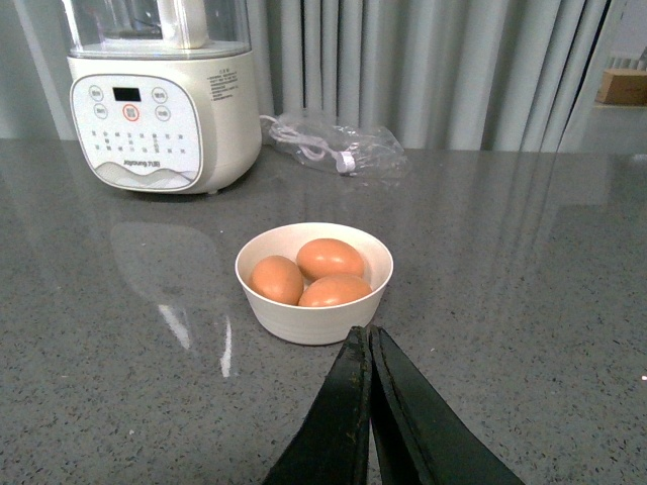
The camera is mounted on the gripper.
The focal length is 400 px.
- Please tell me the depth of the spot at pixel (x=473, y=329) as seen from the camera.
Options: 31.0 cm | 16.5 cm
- 31.0 cm
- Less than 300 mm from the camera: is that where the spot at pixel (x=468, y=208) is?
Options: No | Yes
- No
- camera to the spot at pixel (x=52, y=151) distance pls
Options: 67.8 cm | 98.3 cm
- 67.8 cm
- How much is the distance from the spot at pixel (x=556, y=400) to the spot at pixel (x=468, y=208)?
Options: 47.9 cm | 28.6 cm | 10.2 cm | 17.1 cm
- 28.6 cm
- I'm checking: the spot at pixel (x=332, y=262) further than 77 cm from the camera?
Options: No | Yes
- No
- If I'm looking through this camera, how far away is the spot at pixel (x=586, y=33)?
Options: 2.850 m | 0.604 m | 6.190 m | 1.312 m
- 0.604 m
